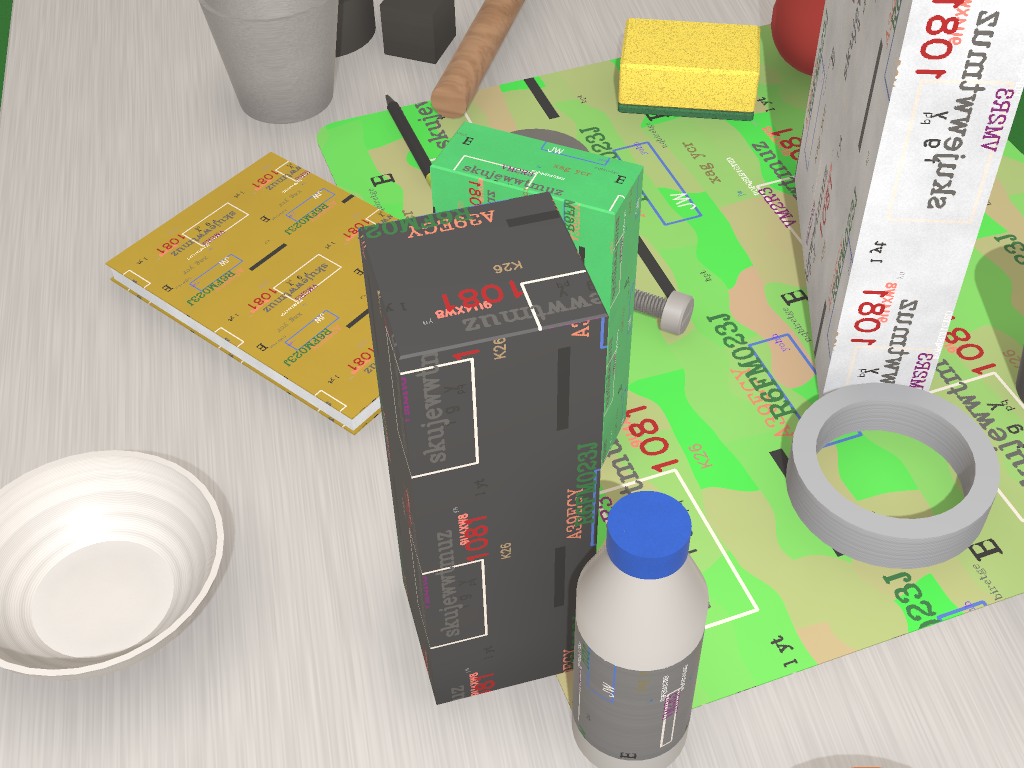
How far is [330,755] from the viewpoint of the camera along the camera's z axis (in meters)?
0.574

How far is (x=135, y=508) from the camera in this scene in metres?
0.649

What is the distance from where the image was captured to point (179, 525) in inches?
25.22

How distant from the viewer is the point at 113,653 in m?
0.605

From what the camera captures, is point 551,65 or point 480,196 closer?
point 480,196

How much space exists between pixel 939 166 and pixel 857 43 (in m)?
0.091

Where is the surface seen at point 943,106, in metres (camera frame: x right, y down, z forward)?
(0.182, -0.117, 0.565)

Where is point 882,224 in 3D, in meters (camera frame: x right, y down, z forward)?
(0.170, -0.073, 0.614)

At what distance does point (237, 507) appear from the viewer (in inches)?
26.25

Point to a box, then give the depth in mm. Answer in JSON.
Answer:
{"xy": [489, 432], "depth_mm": 467}

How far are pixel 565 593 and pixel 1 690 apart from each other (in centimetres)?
25.9

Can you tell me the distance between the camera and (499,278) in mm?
454

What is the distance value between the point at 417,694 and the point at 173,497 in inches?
6.06

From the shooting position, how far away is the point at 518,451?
0.479 m

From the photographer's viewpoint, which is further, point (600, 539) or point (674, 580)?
point (600, 539)

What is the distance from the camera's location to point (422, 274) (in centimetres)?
45.6

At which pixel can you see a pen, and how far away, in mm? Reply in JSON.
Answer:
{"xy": [409, 137], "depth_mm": 860}

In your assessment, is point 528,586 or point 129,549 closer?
point 528,586

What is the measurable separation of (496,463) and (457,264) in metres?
0.074
